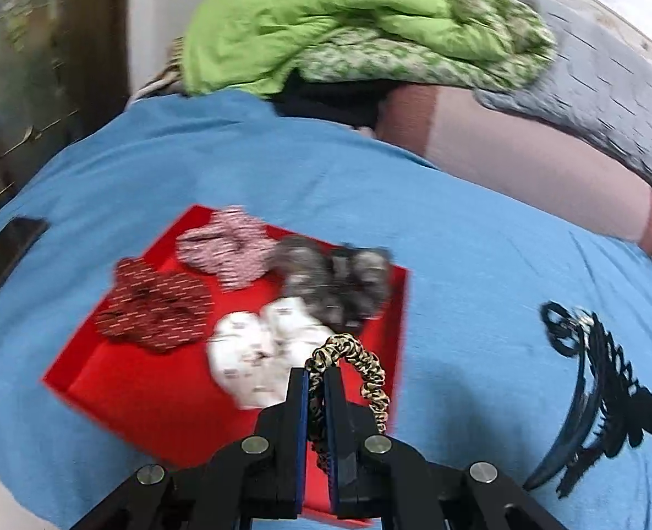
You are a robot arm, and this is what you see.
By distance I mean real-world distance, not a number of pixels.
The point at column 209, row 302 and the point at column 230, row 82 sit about 561 mm from each other.
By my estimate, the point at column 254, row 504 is 62 mm from the camera.
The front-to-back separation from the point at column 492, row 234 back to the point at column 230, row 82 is 141 mm.
